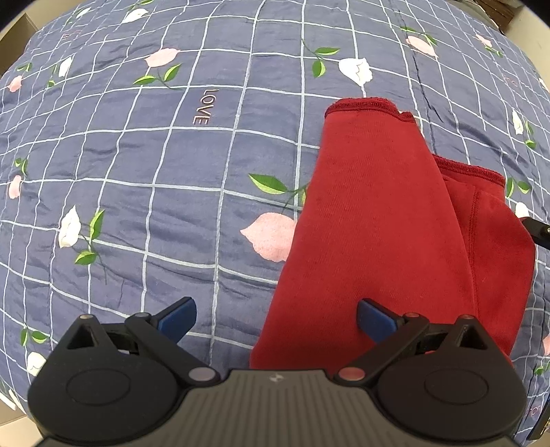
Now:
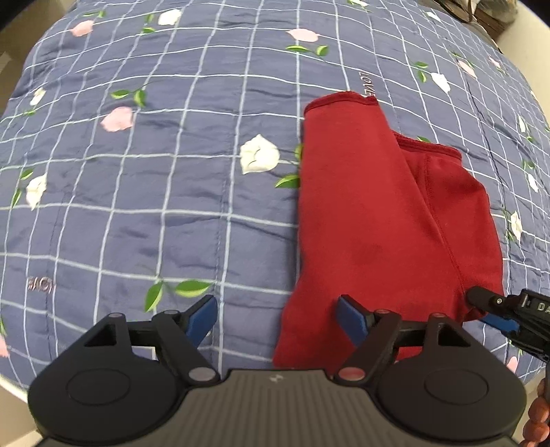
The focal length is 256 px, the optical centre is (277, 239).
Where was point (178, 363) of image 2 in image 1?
on the gripper
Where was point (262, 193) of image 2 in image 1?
[70, 268]
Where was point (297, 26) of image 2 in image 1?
[163, 47]
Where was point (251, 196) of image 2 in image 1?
[64, 270]
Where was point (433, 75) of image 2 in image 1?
[348, 62]
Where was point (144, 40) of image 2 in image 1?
[47, 95]
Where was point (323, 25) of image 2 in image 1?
[194, 34]
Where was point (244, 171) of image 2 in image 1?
[63, 245]
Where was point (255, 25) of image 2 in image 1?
[124, 59]
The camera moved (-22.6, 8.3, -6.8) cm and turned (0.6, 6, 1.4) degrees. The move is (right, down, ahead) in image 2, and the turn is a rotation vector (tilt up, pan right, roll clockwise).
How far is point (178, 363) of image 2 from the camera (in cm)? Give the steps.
Match in image 1: it moves with the camera, so can't triangulate
Depth ~ 6.3 cm
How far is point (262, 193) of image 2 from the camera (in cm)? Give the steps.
Match in image 1: (70, 268)
Lens distortion: too large to triangulate
Depth ~ 24.9 cm
